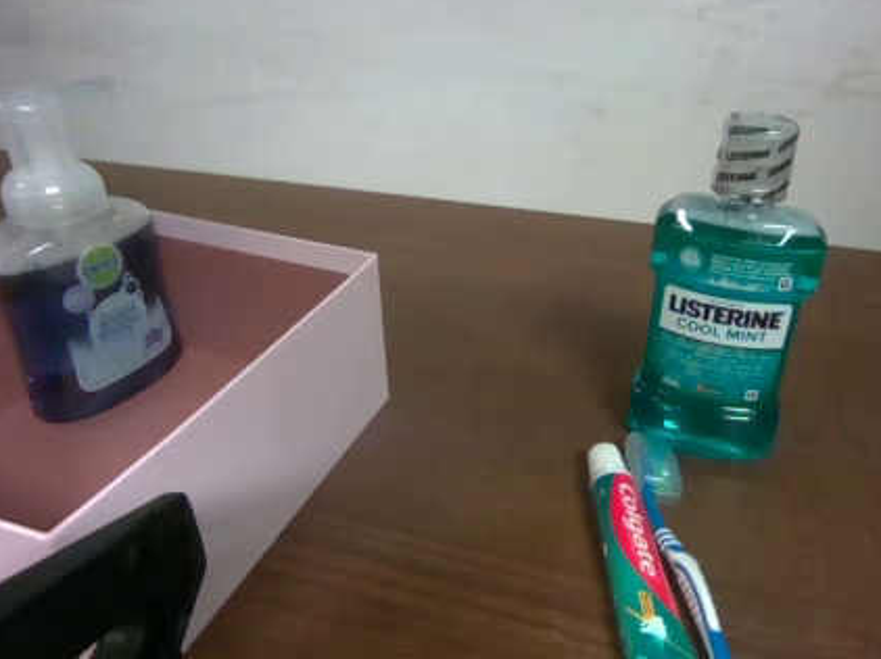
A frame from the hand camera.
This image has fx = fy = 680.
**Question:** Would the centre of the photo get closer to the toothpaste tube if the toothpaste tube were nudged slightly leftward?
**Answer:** yes

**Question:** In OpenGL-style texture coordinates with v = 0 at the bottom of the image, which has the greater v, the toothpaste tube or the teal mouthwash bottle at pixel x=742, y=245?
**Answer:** the teal mouthwash bottle

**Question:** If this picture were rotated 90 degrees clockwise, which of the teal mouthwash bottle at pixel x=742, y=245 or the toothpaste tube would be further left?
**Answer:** the toothpaste tube

